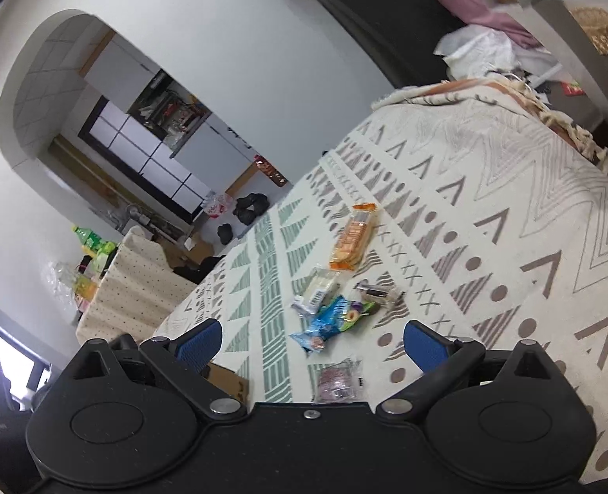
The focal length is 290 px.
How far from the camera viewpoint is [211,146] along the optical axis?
8.385 ft

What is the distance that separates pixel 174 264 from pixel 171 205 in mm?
1536

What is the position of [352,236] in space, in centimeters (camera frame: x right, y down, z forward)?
(6.5, -1.5, 38.9)

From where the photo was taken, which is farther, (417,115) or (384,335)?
(417,115)

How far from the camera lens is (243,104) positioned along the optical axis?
1.374 m

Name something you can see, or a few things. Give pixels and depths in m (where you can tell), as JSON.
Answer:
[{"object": "purple packet", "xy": [339, 381], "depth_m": 0.267}, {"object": "floor", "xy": [233, 222]}]

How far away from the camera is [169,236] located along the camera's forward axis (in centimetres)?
314.5

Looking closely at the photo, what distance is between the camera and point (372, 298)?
0.310m

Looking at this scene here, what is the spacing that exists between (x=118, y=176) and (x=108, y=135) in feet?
1.733

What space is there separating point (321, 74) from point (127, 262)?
4.195 ft

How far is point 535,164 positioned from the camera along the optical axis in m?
0.224

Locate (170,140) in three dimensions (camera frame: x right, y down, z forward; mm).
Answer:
(-1344, -1070, 2584)

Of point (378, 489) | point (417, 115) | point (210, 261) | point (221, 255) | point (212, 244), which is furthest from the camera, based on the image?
point (212, 244)

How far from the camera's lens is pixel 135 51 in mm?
1945

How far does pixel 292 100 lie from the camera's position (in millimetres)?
1404

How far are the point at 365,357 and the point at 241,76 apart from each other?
57.08 inches

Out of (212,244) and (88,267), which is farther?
(212,244)

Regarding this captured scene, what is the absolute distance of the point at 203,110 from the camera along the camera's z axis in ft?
8.669
